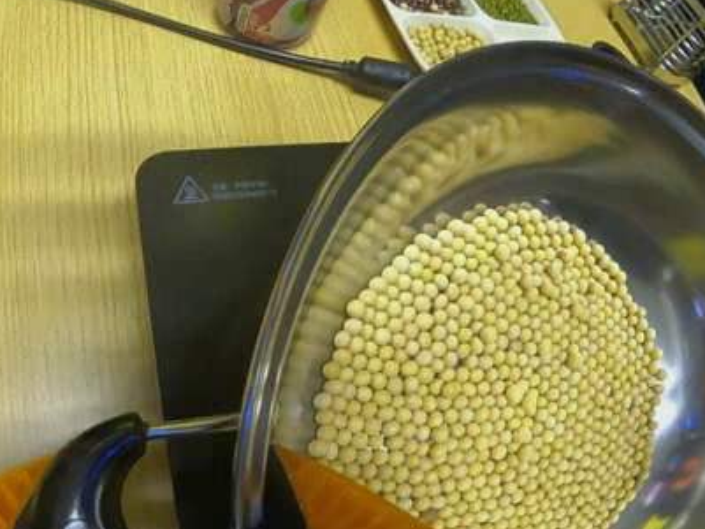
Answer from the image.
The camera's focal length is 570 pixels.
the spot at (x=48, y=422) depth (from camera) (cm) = 15.6
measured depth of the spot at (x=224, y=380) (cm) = 16.5
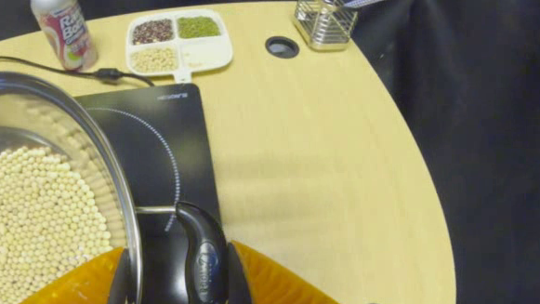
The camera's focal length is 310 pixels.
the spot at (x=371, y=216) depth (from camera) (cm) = 32.9
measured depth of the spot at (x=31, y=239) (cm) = 15.4
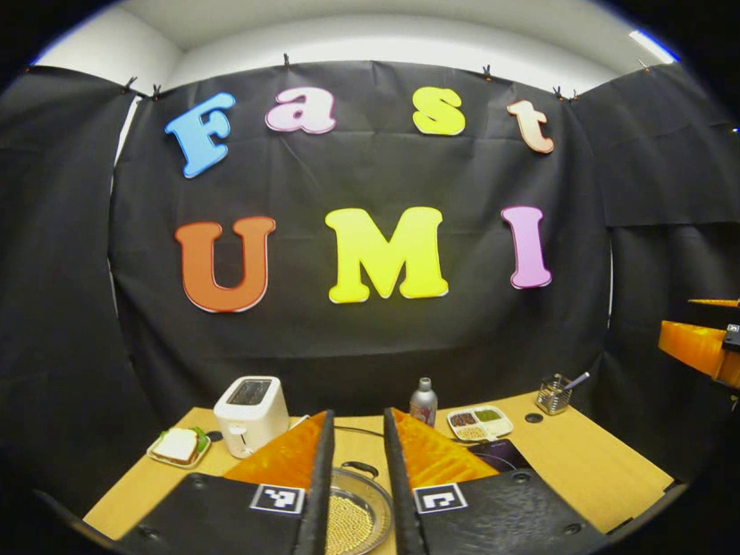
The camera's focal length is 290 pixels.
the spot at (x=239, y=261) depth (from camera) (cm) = 75.0
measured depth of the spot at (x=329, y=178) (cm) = 76.9
